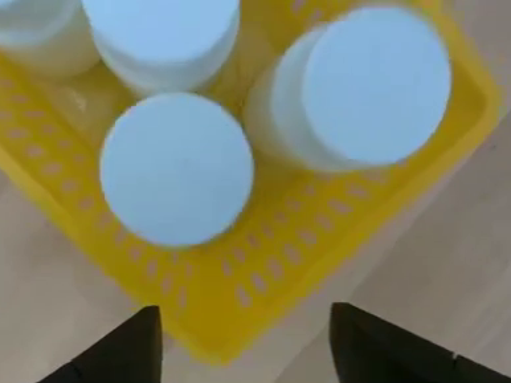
Prompt: one of the small white cylindrical pill bottles how wide
Response: The breadth of the small white cylindrical pill bottles is about 0.038 m.

